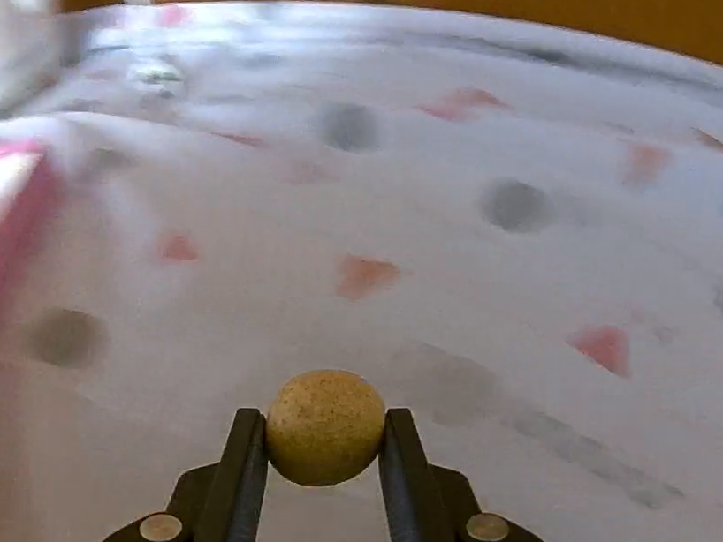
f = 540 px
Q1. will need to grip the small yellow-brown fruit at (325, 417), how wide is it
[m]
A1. 0.024 m

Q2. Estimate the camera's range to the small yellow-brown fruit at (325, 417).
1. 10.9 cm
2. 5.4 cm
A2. 1

